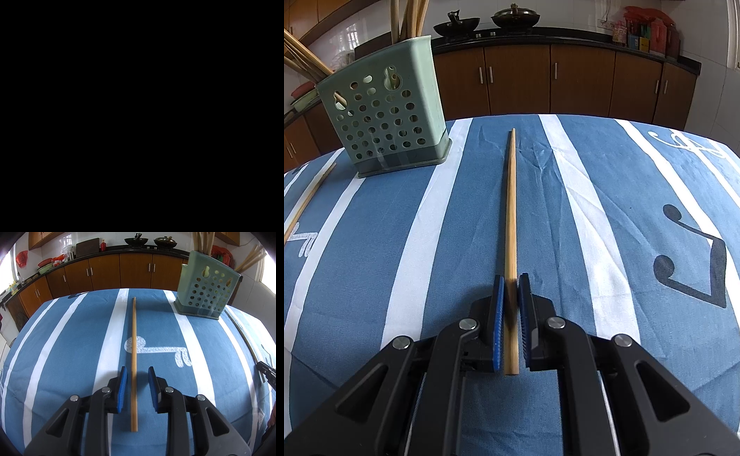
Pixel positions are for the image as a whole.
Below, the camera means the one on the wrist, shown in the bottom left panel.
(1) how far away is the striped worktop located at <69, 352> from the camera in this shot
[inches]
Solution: 5.7 in.
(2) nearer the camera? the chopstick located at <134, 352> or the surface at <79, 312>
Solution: The chopstick located at <134, 352>.
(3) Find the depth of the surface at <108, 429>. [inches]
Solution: 3.3 in.
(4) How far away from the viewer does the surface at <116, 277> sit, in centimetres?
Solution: 110.6 cm.
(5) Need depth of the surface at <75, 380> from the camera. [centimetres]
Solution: 11.9 cm.
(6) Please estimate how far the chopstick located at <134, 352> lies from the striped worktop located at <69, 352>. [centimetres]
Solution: 10.6 cm.
